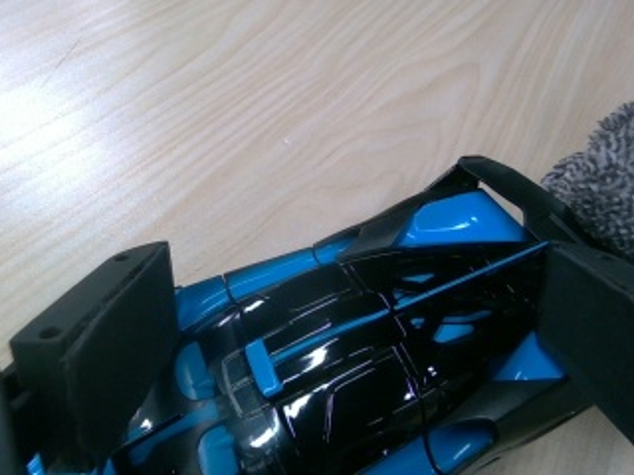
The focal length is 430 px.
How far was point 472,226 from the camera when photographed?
0.375ft

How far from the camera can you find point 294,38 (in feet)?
0.758

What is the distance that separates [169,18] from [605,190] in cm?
23.3

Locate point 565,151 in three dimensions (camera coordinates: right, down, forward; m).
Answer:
(0.106, -0.037, 0.183)

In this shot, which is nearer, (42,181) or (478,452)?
(478,452)

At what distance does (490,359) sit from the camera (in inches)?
3.63

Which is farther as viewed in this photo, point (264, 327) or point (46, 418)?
point (264, 327)

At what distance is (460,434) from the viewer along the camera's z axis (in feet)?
0.260

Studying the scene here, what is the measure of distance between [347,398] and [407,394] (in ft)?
0.036

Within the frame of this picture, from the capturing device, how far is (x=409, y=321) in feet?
0.277

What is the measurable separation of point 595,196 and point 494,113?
110 millimetres

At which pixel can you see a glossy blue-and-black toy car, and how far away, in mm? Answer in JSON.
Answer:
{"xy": [361, 337], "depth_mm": 82}

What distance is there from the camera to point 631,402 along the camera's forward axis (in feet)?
0.211

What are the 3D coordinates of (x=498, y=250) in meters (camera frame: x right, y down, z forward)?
(0.043, 0.003, 0.101)

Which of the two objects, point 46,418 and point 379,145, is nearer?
point 46,418

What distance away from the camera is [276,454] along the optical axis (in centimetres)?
7.3

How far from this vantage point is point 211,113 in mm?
189
